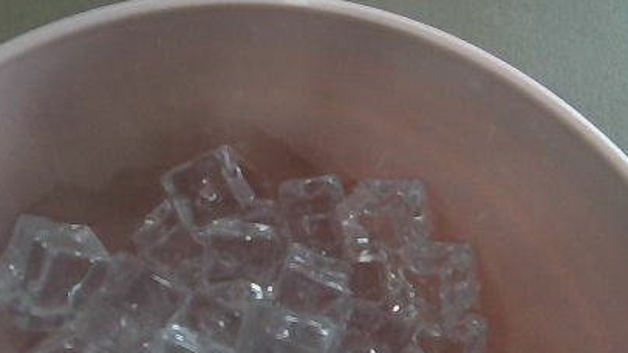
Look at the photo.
Prompt: the ice seen at (53, 262), width
Measure in cm.
Response: approximately 2.5 cm

